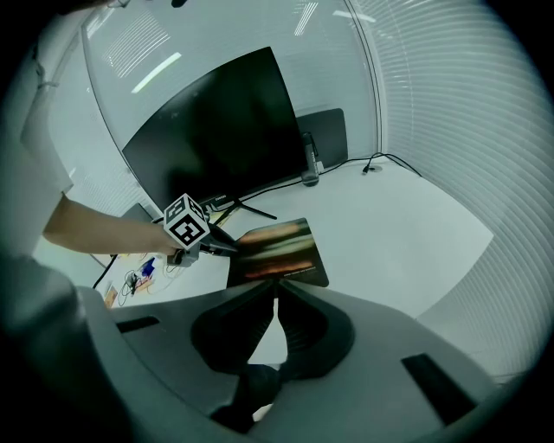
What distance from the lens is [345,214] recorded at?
0.344 metres

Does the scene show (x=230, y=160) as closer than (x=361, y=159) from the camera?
Yes

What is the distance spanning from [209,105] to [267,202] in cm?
37.6

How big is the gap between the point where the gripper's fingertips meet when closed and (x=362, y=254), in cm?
23.3

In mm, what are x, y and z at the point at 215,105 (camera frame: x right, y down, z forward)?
(-166, -298, 260)

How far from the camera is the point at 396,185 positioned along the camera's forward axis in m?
0.354

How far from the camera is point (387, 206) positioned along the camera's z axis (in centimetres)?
31.0

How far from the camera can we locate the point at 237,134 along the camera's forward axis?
1.029 ft

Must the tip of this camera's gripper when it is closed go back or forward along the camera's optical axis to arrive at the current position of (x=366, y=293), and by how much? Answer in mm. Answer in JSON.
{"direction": "forward", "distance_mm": 83}

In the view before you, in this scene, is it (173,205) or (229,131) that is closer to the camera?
(173,205)

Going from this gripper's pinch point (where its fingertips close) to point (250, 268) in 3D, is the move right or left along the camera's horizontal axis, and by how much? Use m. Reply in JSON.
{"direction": "left", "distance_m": 0.063}

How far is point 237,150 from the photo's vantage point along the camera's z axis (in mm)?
340

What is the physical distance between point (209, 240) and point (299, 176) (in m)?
0.469

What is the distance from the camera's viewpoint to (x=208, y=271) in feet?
1.137

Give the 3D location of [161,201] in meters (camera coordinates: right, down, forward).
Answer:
(-0.472, -0.072, 0.422)

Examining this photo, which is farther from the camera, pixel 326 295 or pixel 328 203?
pixel 328 203

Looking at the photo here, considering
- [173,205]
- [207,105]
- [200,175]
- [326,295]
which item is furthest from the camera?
[200,175]

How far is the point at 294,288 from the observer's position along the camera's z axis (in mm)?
91

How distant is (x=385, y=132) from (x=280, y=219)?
67.7cm

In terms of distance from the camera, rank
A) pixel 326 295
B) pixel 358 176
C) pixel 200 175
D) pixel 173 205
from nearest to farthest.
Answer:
pixel 326 295, pixel 173 205, pixel 200 175, pixel 358 176

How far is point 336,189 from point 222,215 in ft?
1.485

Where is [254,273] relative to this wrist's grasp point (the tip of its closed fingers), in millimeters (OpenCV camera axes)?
(-49, 78, 190)

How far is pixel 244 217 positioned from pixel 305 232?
0.250 meters

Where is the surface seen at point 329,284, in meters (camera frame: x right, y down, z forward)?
(0.099, 0.127, 0.229)

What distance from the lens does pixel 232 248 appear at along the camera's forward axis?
326mm

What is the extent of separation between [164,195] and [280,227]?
46.2 cm

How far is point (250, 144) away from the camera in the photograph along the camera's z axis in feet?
1.089
